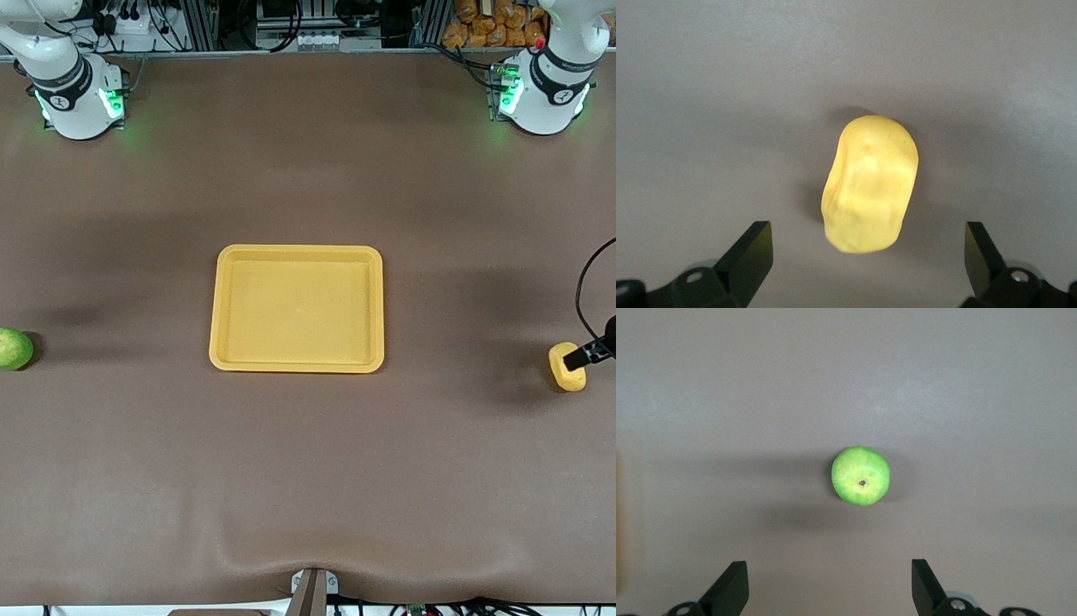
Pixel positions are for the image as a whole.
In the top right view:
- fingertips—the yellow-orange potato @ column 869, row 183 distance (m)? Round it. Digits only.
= 0.03
